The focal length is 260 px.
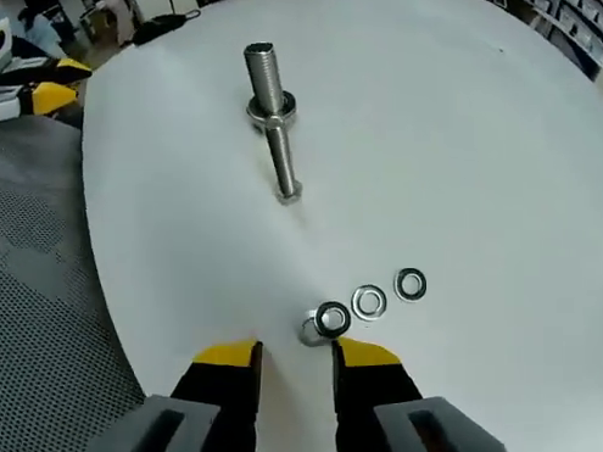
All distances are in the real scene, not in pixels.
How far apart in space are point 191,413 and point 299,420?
8.0cm

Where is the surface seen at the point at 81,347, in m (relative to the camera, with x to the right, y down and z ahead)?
(-0.162, 0.092, 0.121)

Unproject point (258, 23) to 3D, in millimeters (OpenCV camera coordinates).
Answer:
(-56, -295, 285)

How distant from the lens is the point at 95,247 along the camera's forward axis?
15.4cm

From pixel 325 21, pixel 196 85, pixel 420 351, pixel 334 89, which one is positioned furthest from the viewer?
pixel 325 21

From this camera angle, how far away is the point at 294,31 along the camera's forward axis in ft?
0.862

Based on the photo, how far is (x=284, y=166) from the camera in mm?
129

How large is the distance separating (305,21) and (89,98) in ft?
1.166

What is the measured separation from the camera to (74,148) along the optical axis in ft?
0.722

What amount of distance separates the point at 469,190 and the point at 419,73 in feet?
0.473

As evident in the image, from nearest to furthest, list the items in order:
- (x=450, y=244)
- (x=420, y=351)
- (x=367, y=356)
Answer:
(x=367, y=356), (x=420, y=351), (x=450, y=244)

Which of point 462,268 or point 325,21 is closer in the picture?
point 462,268

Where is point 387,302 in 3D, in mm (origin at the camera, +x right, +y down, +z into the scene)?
(48, 42, 132)

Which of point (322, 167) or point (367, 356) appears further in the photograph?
point (322, 167)

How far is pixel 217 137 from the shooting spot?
0.188 meters

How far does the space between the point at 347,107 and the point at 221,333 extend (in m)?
0.188

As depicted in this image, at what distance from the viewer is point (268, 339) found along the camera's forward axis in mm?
127

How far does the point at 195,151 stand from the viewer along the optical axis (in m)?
0.183

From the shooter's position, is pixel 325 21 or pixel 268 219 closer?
pixel 268 219

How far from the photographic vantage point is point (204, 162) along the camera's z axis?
0.583ft

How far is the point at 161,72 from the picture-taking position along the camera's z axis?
252mm

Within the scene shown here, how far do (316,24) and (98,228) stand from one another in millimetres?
349

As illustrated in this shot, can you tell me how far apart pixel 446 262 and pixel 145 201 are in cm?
21.2
